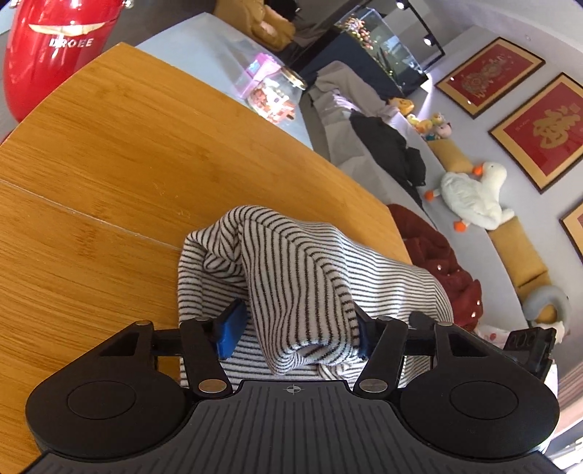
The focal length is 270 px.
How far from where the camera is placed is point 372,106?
2114mm

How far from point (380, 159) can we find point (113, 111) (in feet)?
4.512

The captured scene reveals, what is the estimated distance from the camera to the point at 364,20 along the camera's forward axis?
1.718 meters

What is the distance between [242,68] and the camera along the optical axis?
31.97 inches

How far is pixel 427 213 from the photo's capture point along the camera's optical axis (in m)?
1.535

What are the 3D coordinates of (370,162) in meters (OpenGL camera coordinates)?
(0.382, 0.393, -1.269)

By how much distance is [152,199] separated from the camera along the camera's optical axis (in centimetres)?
16.6

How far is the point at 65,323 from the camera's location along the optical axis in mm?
90

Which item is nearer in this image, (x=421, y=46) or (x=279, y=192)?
(x=279, y=192)

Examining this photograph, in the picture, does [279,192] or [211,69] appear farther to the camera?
[211,69]

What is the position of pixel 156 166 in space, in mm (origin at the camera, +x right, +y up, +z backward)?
(-102, 58, -182)

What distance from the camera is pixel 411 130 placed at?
6.385ft

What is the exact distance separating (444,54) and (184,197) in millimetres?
3240

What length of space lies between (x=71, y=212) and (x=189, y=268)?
0.080m

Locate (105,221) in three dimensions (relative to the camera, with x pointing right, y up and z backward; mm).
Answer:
(-109, 12, -132)

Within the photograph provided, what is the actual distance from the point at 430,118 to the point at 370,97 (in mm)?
585

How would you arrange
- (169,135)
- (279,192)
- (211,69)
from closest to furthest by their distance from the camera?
(169,135), (279,192), (211,69)

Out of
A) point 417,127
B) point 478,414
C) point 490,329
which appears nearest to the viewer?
point 478,414

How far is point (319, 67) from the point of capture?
6.633 ft

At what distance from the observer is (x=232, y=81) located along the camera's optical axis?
679 mm

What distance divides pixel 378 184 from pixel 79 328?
1.215 meters

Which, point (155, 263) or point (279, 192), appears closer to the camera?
point (155, 263)

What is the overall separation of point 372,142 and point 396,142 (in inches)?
6.47
